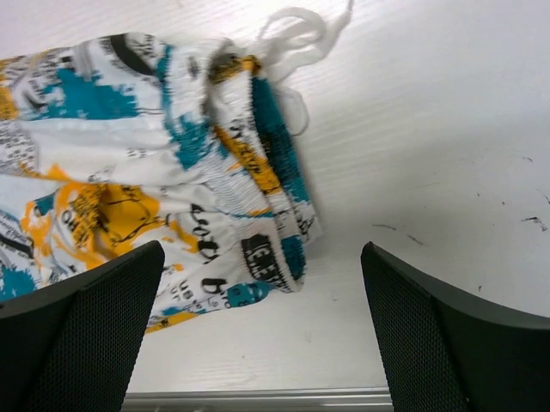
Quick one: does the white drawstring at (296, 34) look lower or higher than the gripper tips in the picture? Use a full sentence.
In the picture, the white drawstring at (296, 34) appears higher than the gripper tips.

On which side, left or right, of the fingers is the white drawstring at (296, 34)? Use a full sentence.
To grasp the white drawstring at (296, 34), the jaws have to slide right.

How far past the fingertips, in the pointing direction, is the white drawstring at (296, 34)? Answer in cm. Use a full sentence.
Projected onto the approach axis, the distance from the fingertips to the white drawstring at (296, 34) comes to 11.7 cm.

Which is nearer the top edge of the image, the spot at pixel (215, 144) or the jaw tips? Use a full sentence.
The spot at pixel (215, 144) is nearer the top of the image than the jaw tips.

